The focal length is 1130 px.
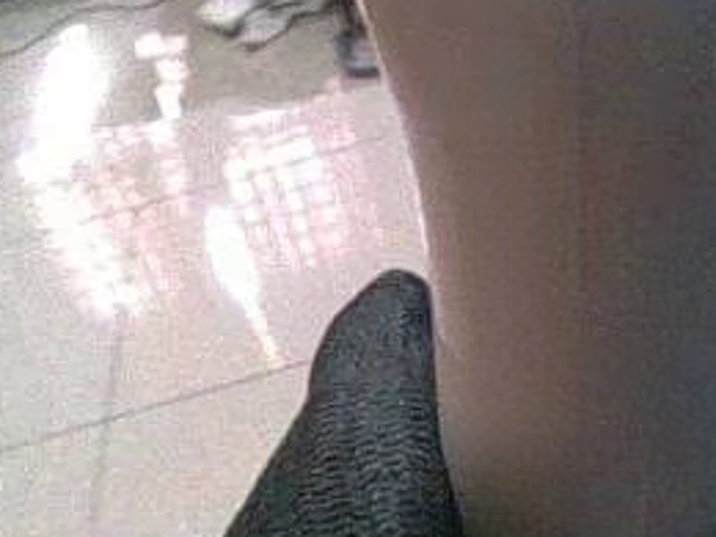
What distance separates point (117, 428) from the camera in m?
1.372

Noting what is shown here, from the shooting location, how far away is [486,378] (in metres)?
0.061

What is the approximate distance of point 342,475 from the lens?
0.218 ft

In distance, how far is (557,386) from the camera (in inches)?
2.29

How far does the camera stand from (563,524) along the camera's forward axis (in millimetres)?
63

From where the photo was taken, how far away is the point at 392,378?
0.072 m

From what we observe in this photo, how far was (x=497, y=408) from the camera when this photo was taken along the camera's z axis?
6.1cm

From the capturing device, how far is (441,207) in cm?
5.9
